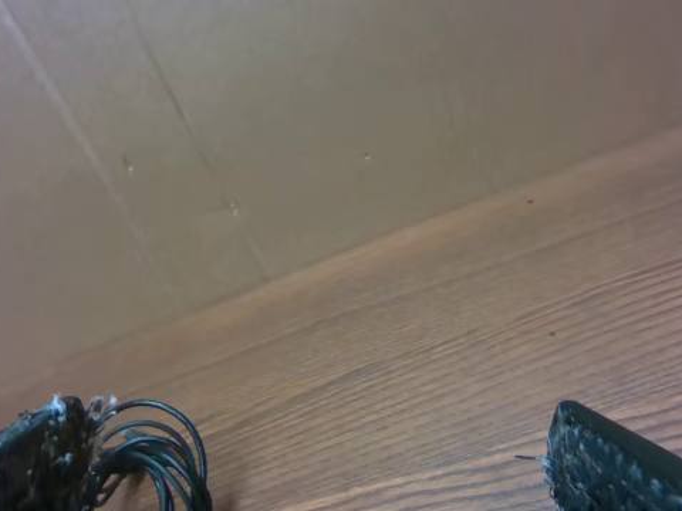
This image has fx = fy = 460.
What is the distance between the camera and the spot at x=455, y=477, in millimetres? roughly 281 mm
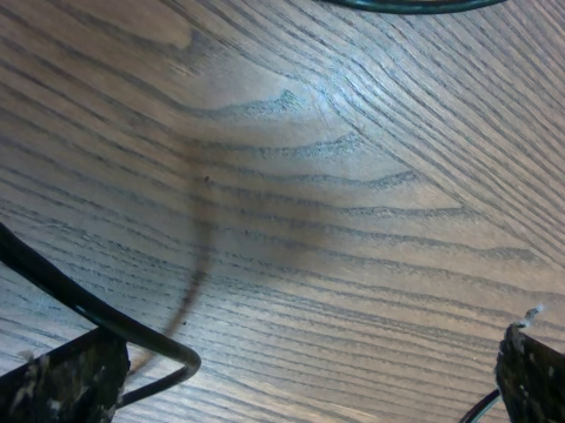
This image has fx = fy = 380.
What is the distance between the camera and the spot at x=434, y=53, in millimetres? roughly 143 mm
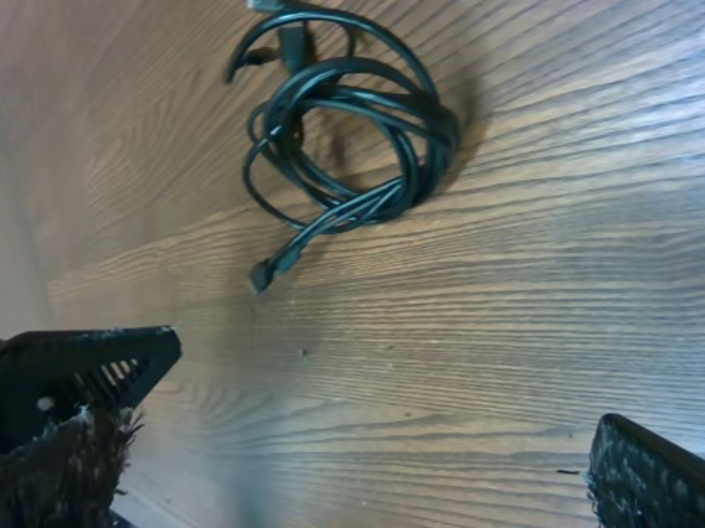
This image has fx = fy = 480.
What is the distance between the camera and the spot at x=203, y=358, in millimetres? roughly 499 mm
